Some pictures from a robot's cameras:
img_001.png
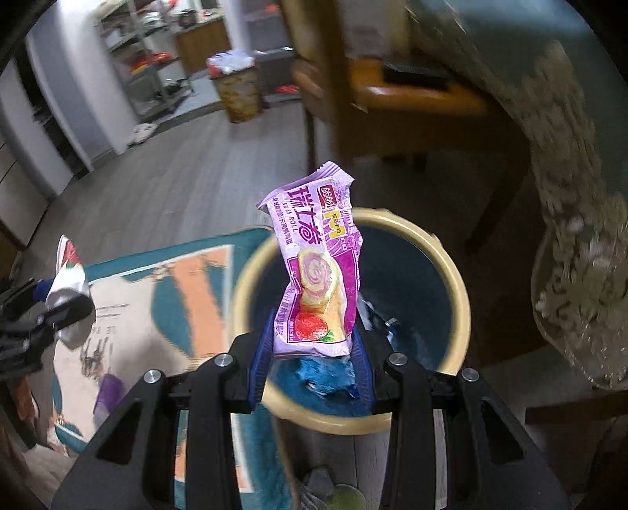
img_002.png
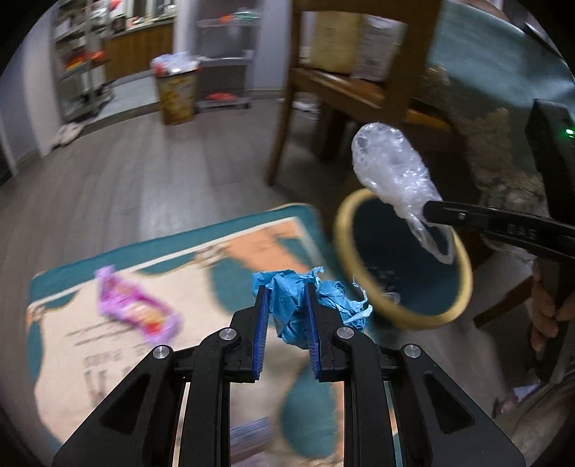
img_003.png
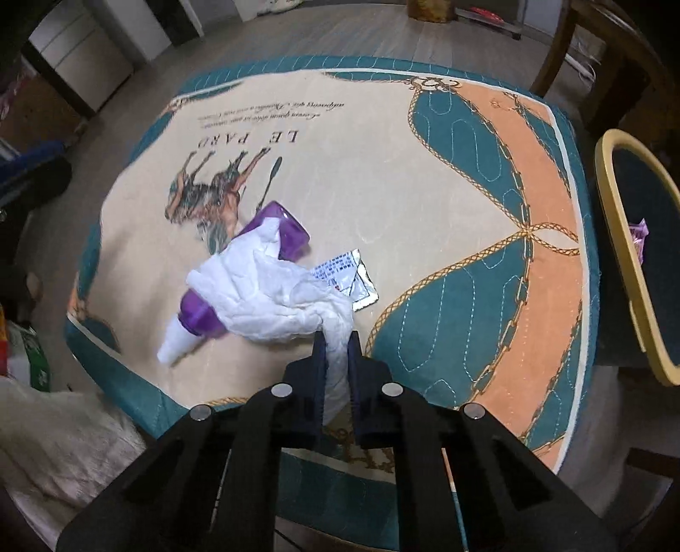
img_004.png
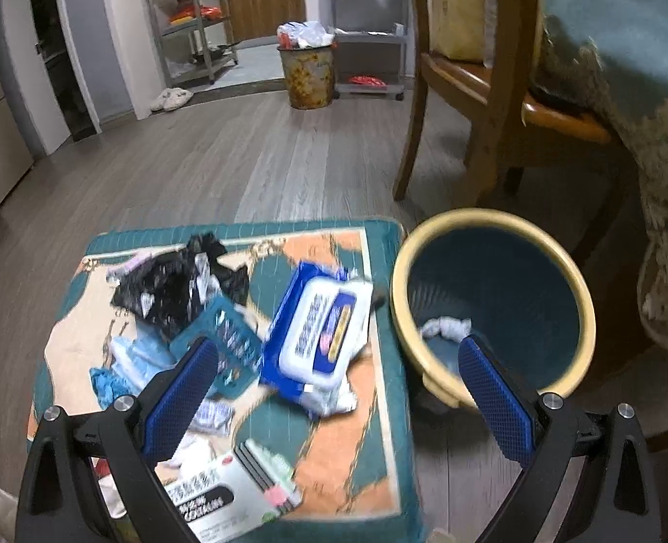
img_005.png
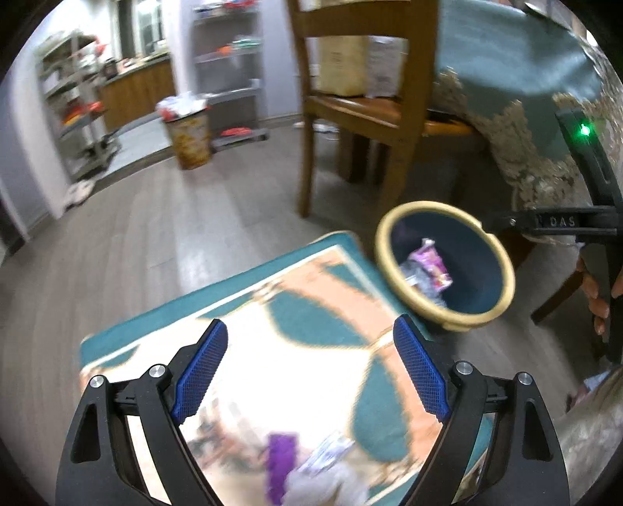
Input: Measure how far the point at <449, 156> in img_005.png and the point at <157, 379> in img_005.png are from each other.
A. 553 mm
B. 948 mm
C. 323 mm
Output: A. 553 mm
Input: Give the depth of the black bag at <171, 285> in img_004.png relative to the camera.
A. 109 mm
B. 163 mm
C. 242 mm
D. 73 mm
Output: C. 242 mm
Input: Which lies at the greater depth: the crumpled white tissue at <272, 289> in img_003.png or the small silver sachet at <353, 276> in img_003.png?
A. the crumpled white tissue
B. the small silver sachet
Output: B. the small silver sachet
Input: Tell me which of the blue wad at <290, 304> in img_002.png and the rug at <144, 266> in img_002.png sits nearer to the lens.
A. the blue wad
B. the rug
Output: A. the blue wad
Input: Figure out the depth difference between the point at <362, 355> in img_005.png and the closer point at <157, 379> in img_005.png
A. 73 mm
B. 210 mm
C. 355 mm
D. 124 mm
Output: B. 210 mm
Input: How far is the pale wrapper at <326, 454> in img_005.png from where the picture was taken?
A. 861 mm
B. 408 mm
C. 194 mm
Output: C. 194 mm
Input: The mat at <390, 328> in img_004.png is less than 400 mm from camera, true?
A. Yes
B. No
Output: A. Yes
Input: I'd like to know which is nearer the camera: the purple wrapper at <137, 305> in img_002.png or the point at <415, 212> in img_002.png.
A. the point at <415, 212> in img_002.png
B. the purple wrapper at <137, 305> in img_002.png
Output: A. the point at <415, 212> in img_002.png
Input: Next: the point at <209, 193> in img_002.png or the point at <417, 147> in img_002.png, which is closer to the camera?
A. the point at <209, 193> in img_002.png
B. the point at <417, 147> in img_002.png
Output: B. the point at <417, 147> in img_002.png
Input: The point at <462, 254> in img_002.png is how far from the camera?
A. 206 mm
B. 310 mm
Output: B. 310 mm
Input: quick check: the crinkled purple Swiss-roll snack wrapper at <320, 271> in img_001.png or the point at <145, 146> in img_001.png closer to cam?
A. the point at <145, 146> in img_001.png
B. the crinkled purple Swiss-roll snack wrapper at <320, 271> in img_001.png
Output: B. the crinkled purple Swiss-roll snack wrapper at <320, 271> in img_001.png
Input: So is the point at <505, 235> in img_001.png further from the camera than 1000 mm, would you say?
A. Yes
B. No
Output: B. No
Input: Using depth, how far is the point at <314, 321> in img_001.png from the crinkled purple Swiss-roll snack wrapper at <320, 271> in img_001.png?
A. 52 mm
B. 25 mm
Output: B. 25 mm
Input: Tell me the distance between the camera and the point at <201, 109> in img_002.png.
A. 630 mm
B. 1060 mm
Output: B. 1060 mm
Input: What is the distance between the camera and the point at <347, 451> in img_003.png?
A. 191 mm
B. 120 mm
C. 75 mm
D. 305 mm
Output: B. 120 mm
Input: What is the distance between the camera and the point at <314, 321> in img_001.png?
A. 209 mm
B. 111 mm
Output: B. 111 mm
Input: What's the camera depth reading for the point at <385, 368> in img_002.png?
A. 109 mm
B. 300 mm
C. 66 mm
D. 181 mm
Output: C. 66 mm
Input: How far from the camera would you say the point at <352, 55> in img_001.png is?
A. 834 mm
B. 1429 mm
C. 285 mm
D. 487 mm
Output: C. 285 mm
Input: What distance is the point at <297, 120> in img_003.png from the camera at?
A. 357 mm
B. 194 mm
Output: B. 194 mm
